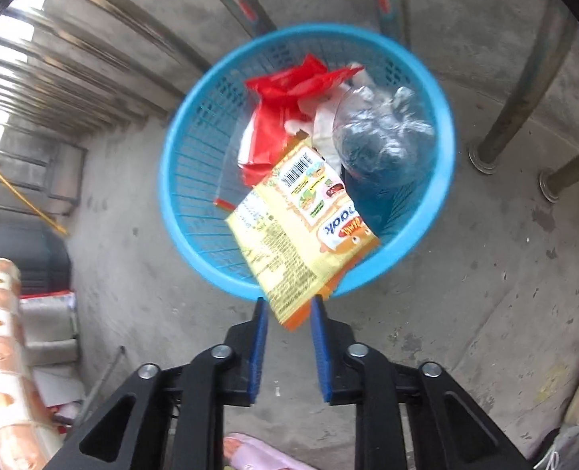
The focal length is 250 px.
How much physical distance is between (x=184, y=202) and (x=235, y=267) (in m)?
0.09

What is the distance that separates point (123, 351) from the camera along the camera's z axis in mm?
565

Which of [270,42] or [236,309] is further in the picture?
[236,309]

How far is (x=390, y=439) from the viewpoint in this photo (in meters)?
0.04

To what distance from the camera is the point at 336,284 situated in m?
0.14

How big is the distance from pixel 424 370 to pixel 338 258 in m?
0.08

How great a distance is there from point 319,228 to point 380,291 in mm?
235

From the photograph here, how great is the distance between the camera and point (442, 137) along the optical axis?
0.13 meters

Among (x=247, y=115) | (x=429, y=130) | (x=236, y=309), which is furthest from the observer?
(x=236, y=309)

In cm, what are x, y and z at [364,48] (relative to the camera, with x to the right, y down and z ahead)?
(6.7, -16.9, 16.6)

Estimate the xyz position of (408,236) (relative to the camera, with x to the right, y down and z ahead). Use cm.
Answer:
(6.9, 0.0, 13.1)

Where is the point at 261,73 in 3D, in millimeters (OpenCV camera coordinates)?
(-30, -179, 229)

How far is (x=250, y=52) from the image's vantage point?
0.20 m

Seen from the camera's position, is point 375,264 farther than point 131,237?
No

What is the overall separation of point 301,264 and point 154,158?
61.6 cm

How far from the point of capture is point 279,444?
1.171 ft

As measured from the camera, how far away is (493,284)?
0.26 metres

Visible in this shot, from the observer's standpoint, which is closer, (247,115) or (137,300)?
(247,115)

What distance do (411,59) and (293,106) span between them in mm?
117

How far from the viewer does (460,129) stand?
0.30m

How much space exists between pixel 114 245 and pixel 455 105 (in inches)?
36.21

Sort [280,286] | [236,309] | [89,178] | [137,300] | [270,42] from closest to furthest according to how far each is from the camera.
[280,286] → [270,42] → [236,309] → [137,300] → [89,178]

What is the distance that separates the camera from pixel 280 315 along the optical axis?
147mm
